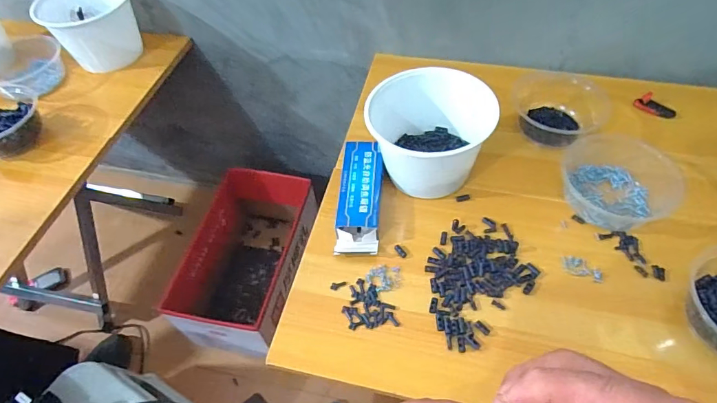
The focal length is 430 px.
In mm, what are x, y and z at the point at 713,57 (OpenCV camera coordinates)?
(544, -221, 661)

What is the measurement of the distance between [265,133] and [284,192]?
180mm

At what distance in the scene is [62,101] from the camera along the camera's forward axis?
2.549ft

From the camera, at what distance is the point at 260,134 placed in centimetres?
108.7

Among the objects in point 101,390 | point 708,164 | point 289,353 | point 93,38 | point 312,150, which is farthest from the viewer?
point 312,150

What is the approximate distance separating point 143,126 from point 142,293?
44.4cm

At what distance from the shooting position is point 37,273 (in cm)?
112.2

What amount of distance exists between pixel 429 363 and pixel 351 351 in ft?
0.286

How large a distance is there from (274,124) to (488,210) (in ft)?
2.030

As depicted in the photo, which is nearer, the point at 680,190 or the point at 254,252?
the point at 680,190

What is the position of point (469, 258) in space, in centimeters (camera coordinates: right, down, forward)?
(14.0, 7.2, 54.1)

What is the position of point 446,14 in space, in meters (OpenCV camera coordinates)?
(0.151, -0.321, 0.738)

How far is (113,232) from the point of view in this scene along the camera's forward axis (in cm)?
121.7

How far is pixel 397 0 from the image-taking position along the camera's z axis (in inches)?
28.82

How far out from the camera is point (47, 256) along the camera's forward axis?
44.61 inches

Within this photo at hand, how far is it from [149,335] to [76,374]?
0.321 meters

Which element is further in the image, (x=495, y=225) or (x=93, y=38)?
(x=93, y=38)

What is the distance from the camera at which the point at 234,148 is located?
3.943 ft

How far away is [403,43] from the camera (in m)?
0.789

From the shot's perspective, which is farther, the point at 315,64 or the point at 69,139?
the point at 315,64

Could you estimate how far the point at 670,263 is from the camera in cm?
52.7

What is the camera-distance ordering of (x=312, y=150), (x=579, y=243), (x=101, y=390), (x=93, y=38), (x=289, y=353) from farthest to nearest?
1. (x=312, y=150)
2. (x=93, y=38)
3. (x=101, y=390)
4. (x=579, y=243)
5. (x=289, y=353)

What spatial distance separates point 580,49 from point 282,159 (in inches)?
29.33
